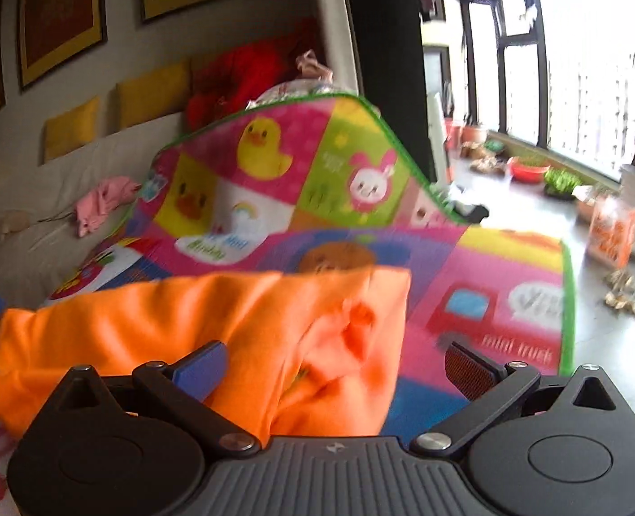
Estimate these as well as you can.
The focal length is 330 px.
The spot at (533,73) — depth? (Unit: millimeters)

I'd estimate 2103 mm.

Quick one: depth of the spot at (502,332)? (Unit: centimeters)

24.1 cm or so.

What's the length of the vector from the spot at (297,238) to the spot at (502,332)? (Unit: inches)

I get 10.6 in.

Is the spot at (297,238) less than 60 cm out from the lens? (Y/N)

Y

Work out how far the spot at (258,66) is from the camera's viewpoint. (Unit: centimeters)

The camera is 98.8 cm from the spot at (258,66).

